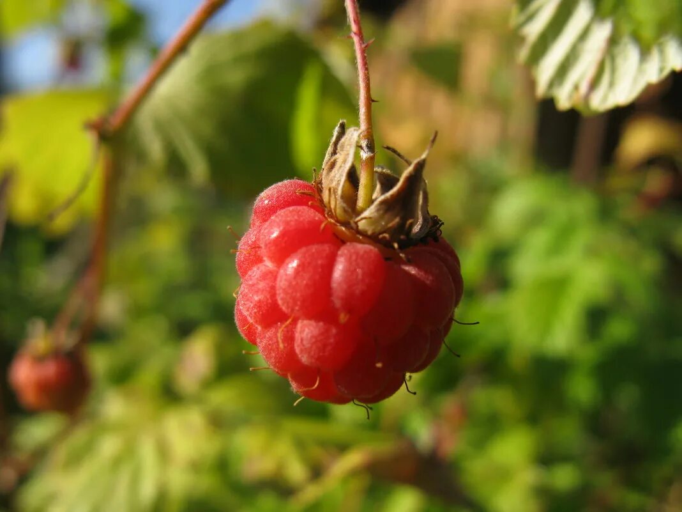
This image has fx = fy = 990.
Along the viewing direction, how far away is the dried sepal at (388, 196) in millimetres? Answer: Depth: 73 millimeters.
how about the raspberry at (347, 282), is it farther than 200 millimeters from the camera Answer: no
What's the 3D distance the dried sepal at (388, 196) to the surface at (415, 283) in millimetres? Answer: I get 7 millimeters.
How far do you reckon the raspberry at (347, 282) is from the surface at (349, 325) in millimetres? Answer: ~4 millimeters
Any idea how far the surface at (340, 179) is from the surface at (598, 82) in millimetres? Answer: Close to 31 millimeters.
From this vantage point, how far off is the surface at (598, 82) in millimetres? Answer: It's roughly 93 millimeters from the lens.
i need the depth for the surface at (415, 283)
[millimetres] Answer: Maybe 73 millimeters.
